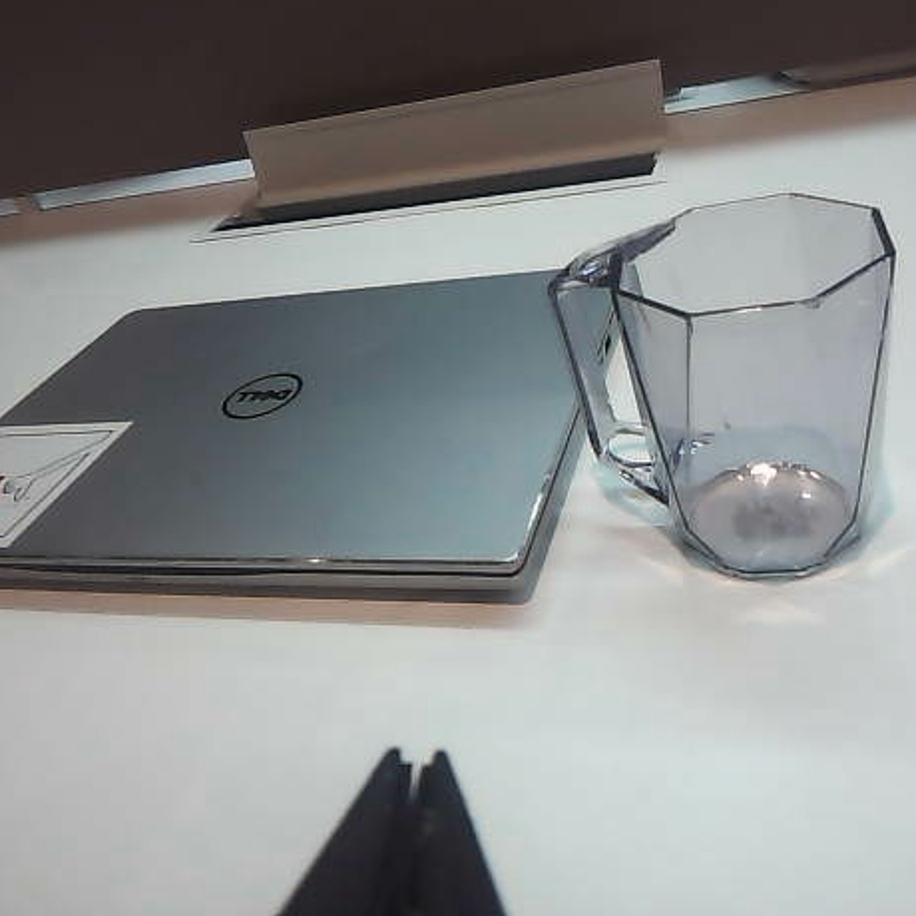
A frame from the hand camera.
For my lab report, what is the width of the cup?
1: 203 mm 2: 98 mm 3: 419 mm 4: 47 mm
2
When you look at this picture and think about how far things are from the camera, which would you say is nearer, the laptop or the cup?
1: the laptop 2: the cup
2
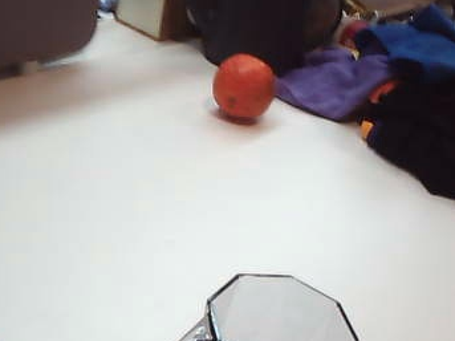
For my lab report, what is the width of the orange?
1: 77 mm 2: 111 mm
1
